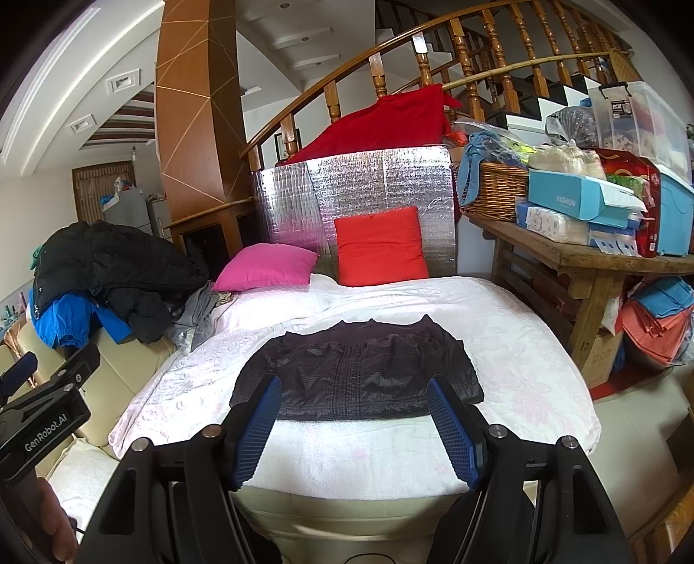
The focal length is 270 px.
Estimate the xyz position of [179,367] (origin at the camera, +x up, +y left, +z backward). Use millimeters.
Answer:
(-209, 589, -758)

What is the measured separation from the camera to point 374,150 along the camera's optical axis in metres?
1.118

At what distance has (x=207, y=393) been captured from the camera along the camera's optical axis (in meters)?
0.612

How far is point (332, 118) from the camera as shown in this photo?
112.6 centimetres

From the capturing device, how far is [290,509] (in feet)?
1.292

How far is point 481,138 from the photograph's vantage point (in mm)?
712

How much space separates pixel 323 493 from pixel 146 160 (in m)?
5.951

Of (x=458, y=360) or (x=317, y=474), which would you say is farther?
(x=458, y=360)

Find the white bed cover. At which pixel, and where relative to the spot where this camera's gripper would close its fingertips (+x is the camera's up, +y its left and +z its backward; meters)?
(521, 382), offset (-0.134, -0.378, -0.362)

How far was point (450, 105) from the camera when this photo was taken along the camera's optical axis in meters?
0.987

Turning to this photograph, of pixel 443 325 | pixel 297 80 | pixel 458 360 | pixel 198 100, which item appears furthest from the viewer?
pixel 297 80

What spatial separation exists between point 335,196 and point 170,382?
3.583 ft

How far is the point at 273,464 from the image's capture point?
43.0 cm

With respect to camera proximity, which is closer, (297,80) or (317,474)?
(317,474)

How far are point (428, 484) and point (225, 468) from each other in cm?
42.7

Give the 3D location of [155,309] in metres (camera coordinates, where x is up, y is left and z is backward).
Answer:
(-0.012, 0.667, -0.731)

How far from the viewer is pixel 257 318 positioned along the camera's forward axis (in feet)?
3.118

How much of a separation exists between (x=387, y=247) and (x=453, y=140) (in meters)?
0.564
